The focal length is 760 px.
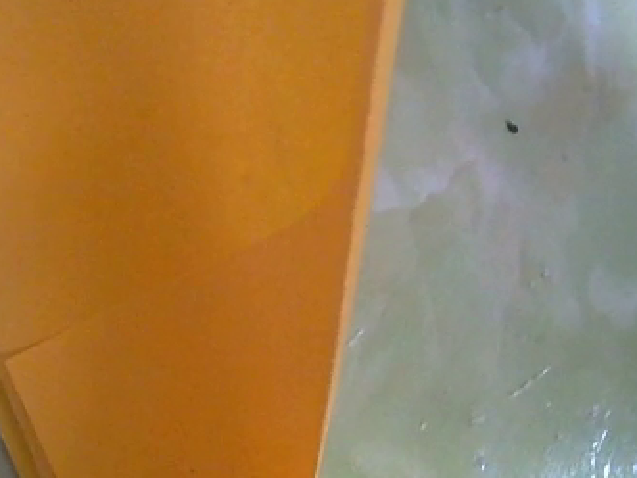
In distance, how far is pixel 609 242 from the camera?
174 millimetres

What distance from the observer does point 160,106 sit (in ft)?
0.318

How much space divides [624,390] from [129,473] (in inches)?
4.78

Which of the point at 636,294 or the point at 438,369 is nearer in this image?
the point at 438,369

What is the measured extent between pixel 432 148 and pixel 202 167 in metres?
0.052

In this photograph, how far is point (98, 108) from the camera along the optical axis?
0.091m

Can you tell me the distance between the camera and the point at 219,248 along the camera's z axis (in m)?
0.099

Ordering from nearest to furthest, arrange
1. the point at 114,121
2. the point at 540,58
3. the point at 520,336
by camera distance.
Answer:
1. the point at 114,121
2. the point at 520,336
3. the point at 540,58

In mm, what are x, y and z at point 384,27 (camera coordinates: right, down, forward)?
(12, -37, 134)

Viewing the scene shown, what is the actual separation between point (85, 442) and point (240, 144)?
0.148 feet

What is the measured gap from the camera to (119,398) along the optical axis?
86 millimetres

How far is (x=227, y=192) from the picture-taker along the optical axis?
102 mm

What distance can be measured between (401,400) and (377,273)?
2.1 centimetres

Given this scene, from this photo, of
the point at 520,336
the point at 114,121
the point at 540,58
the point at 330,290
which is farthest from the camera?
the point at 540,58

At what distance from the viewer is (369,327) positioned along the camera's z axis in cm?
11.8

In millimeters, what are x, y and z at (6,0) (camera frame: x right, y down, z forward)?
(-36, -27, 86)

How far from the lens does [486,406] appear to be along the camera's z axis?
0.134 m

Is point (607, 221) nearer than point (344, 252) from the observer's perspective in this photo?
No

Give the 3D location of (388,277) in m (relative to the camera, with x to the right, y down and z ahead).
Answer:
(0.011, 0.006, 0.123)

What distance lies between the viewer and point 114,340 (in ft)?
0.286

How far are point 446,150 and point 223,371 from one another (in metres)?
0.066

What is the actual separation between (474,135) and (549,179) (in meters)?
0.025

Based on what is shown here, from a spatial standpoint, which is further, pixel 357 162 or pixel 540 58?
pixel 540 58
